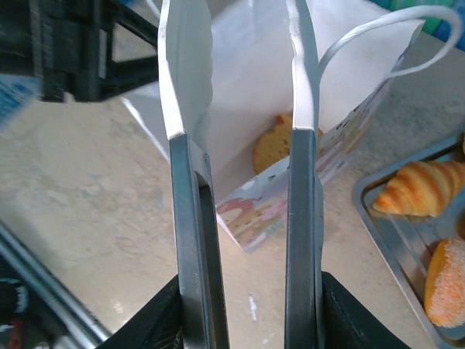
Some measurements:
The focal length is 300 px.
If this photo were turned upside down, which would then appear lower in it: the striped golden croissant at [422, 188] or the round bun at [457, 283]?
the striped golden croissant
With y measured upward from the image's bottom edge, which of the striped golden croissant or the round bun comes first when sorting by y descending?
the striped golden croissant
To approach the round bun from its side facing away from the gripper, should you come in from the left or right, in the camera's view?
right
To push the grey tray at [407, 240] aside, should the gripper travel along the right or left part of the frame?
right
